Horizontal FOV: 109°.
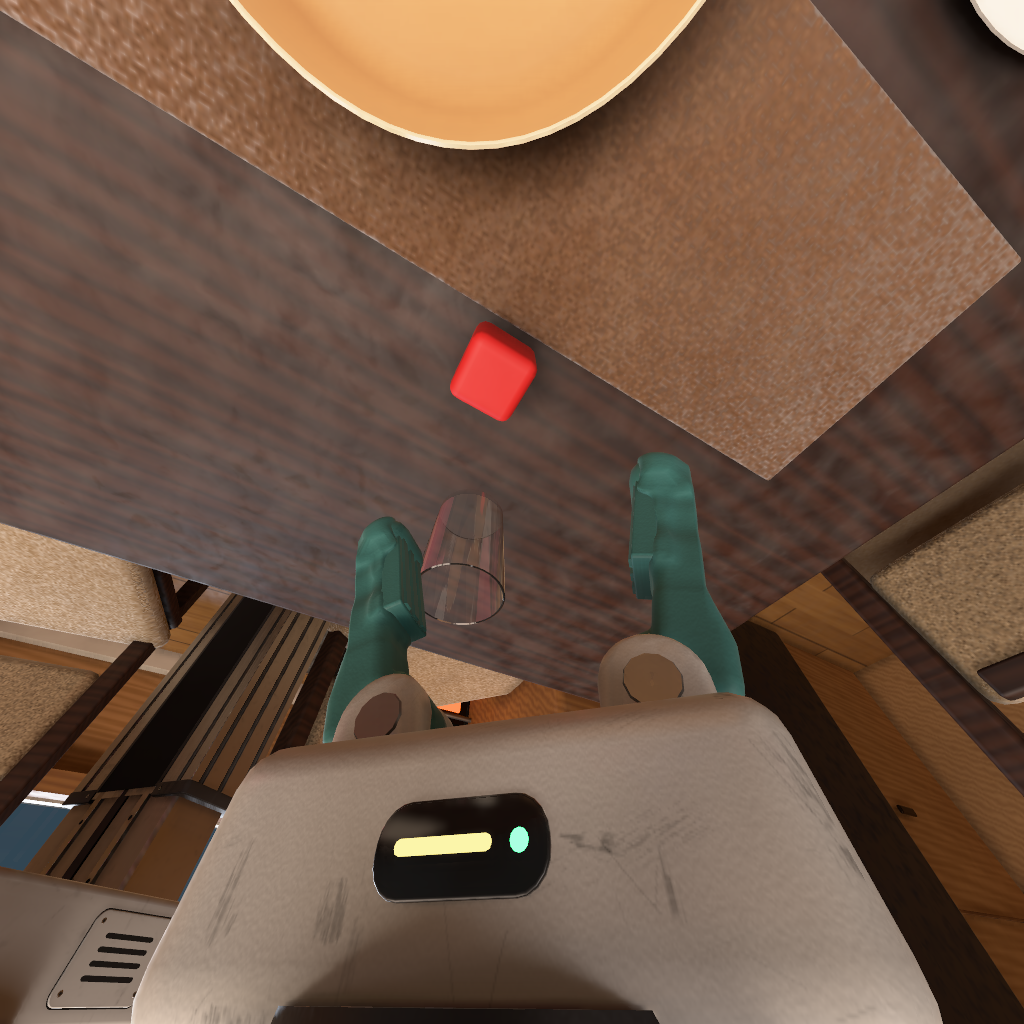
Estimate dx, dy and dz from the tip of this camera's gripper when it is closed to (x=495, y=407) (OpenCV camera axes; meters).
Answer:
(-0.014, -0.075, 0.141)

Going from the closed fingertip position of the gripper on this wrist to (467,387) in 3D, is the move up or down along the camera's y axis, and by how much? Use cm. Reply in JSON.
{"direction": "up", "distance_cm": 8.7}

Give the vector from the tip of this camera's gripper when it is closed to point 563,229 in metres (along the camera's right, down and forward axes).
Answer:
(0.031, -0.182, 0.113)

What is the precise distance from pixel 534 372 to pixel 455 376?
0.055m

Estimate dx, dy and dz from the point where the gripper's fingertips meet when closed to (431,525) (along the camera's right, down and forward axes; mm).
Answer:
(-89, 15, 273)

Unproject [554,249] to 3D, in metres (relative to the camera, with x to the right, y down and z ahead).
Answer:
(0.028, -0.174, 0.242)

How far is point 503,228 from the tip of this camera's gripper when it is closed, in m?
0.215

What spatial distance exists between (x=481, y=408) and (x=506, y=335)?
0.056 m

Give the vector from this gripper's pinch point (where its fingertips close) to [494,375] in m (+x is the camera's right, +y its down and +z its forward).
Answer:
(-0.014, -0.093, 0.128)

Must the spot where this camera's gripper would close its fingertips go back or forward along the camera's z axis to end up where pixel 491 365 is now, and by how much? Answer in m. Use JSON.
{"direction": "forward", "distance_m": 0.124}

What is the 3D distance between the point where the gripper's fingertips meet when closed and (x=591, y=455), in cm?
23.8

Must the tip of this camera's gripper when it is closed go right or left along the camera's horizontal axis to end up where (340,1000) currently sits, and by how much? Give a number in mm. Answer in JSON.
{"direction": "left", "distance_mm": 17}

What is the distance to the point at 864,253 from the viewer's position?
24.2 cm

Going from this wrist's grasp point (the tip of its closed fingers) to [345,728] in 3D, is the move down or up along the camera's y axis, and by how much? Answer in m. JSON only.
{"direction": "down", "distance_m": 0.041}

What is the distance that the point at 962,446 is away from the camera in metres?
0.334

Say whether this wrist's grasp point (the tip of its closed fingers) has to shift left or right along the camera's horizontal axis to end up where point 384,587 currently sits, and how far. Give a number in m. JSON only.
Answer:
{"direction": "left", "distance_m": 0.036}

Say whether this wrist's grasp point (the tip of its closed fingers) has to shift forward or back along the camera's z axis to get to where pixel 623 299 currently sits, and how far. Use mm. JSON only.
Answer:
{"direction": "forward", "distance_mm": 136}

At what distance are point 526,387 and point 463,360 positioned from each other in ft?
0.153

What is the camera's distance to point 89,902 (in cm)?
32.5

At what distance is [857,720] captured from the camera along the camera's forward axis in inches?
62.40
